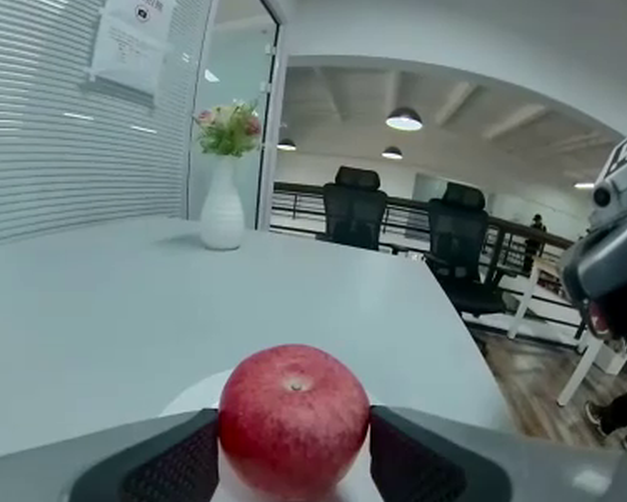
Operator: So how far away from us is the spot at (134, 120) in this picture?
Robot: About 82.9 cm.
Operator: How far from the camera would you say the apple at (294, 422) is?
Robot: About 7.2 cm.
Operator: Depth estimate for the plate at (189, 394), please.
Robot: About 14.4 cm.
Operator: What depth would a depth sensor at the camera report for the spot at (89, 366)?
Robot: About 15.1 cm.
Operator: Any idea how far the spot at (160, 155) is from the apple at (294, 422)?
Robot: About 124.8 cm.
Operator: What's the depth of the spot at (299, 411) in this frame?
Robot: About 7.5 cm.
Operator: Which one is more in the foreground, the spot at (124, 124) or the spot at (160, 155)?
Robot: The spot at (124, 124).
